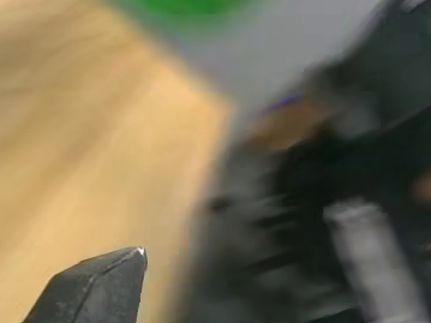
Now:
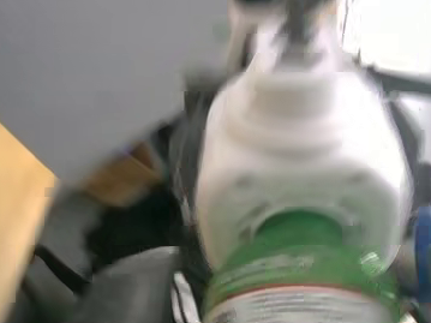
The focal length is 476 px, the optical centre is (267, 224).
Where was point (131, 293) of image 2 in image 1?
on the gripper
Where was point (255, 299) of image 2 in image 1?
moved
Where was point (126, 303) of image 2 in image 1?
on the gripper
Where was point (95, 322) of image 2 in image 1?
on the gripper
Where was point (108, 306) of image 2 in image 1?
on the gripper
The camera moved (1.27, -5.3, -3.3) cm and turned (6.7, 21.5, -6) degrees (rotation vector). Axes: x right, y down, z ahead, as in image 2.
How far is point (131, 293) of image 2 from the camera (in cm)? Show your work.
Same point in image 1: it moves with the camera, so can't triangulate
Depth by eye ≈ 8.0 cm
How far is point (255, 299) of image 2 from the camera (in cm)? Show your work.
Same point in image 1: it moved, so can't triangulate
Depth by eye ≈ 8.2 cm
